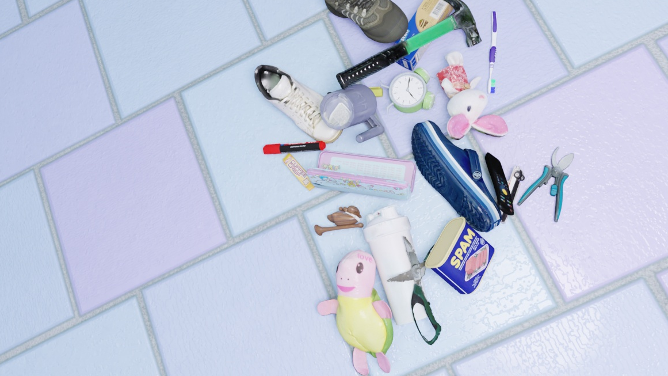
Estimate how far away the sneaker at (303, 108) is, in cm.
113.7
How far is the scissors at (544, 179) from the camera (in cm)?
103.2
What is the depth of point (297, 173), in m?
1.13
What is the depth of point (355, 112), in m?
1.05
